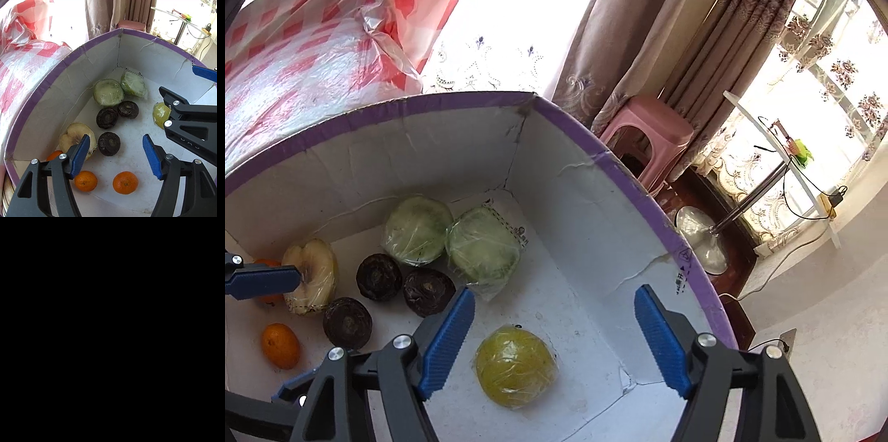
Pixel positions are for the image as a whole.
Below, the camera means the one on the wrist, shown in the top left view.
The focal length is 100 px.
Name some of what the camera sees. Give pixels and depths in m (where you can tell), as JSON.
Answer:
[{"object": "red-checked plastic bag", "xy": [6, 66]}, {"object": "dark round fruit", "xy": [109, 144], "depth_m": 0.155}, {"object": "white cardboard box", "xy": [37, 106], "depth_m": 0.105}]

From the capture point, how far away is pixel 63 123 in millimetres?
171

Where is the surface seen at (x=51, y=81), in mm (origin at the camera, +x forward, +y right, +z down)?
(114, -74, -34)

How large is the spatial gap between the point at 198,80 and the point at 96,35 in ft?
3.20

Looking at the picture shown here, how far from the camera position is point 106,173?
0.507 feet

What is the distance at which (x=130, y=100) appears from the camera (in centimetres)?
19.9

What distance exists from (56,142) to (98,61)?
170 millimetres

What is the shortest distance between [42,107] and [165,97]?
15.6cm

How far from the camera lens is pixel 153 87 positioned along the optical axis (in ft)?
0.77

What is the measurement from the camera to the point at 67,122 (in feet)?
0.60

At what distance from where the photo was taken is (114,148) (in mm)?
154

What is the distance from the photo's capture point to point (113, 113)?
0.586ft

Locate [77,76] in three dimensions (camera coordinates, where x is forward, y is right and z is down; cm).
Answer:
(15.6, -5.1, -5.2)

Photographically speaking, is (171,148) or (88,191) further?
(171,148)

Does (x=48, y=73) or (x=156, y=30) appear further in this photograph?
(x=156, y=30)

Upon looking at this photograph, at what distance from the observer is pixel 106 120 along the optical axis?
0.18 metres

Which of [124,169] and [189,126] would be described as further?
[124,169]

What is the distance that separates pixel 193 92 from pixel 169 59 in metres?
0.10
